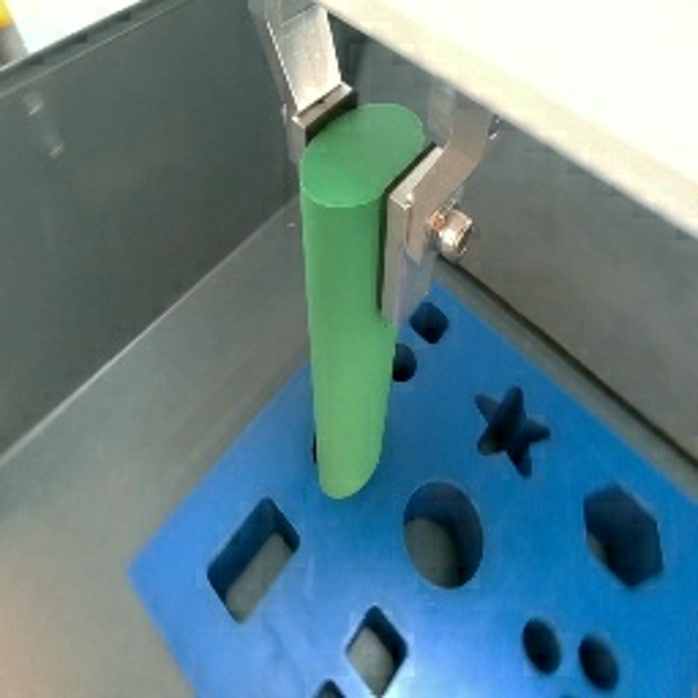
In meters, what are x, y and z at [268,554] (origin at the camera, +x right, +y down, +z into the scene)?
(-0.045, 0.096, 0.264)

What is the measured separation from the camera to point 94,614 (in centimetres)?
24.8

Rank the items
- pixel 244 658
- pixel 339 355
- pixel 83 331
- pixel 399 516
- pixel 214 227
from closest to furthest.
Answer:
pixel 339 355 < pixel 244 658 < pixel 399 516 < pixel 83 331 < pixel 214 227

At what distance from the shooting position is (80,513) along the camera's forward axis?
273 millimetres

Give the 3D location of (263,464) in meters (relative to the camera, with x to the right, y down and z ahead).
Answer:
(-0.044, 0.049, 0.238)

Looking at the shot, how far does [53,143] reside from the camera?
25.4 centimetres

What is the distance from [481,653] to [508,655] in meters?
0.01

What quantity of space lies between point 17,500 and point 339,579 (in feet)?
0.72

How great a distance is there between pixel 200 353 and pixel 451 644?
0.756 ft

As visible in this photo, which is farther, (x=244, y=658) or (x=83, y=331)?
(x=83, y=331)

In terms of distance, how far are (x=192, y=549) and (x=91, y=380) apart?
160 mm

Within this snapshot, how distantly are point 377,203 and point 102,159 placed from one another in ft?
0.80

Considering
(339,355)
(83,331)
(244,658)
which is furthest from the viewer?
(83,331)

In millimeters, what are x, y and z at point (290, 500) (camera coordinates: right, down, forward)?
(-28, 62, 230)

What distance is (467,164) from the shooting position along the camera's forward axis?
10.6cm

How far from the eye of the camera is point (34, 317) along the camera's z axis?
0.28m

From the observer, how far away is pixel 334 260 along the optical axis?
0.12 metres

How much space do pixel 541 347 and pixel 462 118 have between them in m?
0.28

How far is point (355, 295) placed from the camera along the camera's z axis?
12.9 cm

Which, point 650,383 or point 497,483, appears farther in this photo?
point 650,383

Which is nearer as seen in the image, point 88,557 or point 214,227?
point 88,557

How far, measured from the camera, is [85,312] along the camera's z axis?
29.9 centimetres

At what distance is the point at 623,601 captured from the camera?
212 mm
